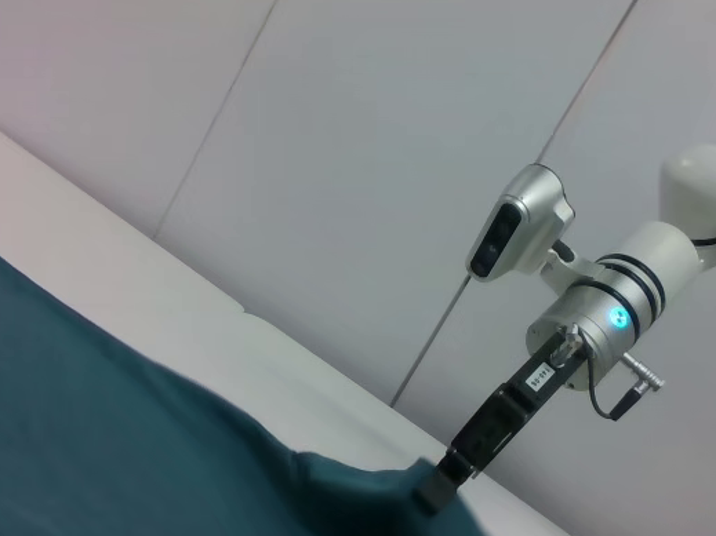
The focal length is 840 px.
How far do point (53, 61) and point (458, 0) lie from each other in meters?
0.556

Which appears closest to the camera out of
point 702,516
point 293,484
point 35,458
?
point 35,458

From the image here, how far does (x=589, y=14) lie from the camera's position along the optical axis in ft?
2.988

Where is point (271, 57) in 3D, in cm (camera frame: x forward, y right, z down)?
(104.5, -10.6, -25.9)

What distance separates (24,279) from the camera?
699 millimetres

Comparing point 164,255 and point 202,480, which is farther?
point 164,255

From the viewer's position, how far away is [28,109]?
1164mm

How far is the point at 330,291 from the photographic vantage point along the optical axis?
3.301 feet

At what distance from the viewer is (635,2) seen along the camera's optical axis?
894 mm

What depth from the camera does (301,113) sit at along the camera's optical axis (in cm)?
102.8

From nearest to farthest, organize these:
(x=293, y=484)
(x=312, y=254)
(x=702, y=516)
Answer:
(x=293, y=484) → (x=702, y=516) → (x=312, y=254)

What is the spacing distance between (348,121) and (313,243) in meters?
0.150

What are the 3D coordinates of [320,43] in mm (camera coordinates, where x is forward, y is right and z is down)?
(1022, -45, -270)

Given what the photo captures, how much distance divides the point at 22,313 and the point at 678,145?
643mm

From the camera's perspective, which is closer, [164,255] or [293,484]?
[293,484]

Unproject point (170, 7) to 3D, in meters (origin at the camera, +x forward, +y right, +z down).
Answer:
(1.095, -0.239, -0.333)

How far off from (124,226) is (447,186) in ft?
1.327

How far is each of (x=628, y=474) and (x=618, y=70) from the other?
0.425m

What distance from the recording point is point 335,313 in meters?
1.002

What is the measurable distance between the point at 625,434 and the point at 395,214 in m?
0.352

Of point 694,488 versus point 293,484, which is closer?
point 293,484

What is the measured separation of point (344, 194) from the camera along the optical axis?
100.5 cm

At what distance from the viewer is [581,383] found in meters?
0.575
